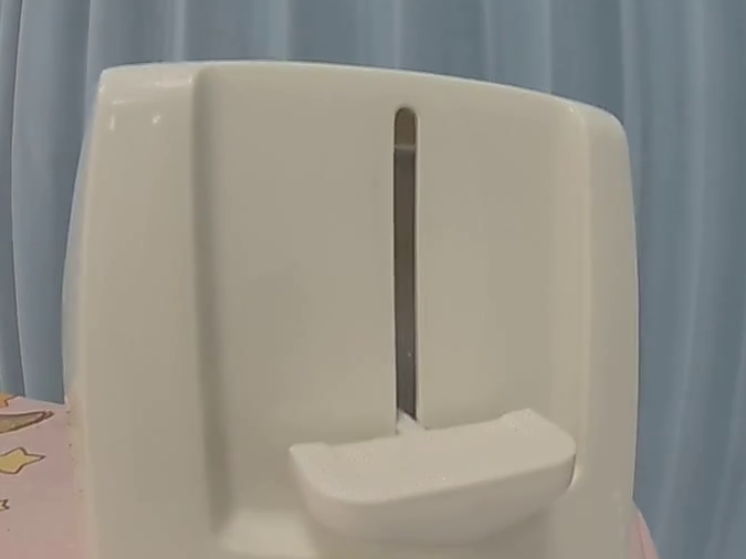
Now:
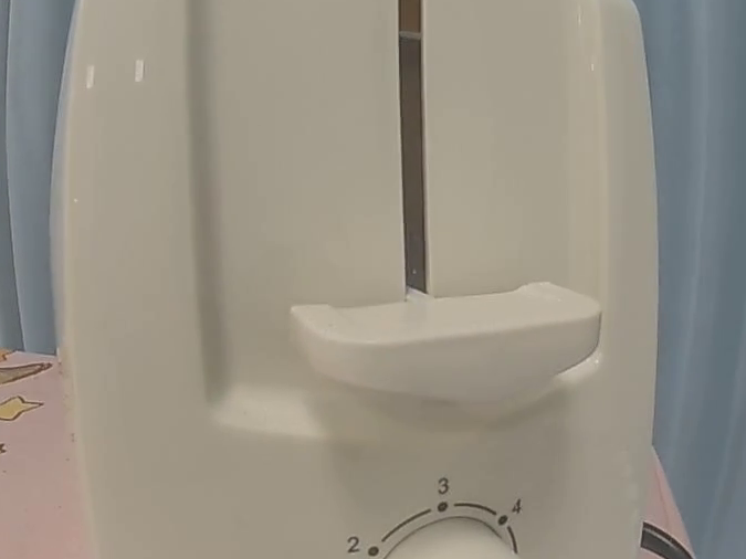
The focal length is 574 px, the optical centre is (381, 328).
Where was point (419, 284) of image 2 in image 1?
[409, 412]
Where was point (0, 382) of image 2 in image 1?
[3, 431]
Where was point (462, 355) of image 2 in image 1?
[445, 505]
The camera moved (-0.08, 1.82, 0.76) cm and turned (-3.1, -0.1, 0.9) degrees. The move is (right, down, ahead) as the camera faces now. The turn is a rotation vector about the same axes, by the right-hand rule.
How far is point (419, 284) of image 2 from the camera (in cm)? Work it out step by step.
In image 1: (409, 412)
Lens distortion: small
With the camera's turn undone = (409, 412) rotated by (3.1, 0.1, -0.9) degrees = (411, 380)
Disparity in y = 380 − 284 = 96 px
Pixels from centre = 380 − 328 = 52 px
Depth = (focal length × move down − pixels from centre × move ahead) ÷ disparity = (574 × 1.82 − 52 × 0.76) ÷ 96 = (1044.68 − 39.52) ÷ 96 = 1005.16 ÷ 96 = 10.5 cm
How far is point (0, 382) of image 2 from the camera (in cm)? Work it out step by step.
In image 1: (3, 431)
Lens distortion: too large to triangulate
Depth by eye ≈ 35.8 cm
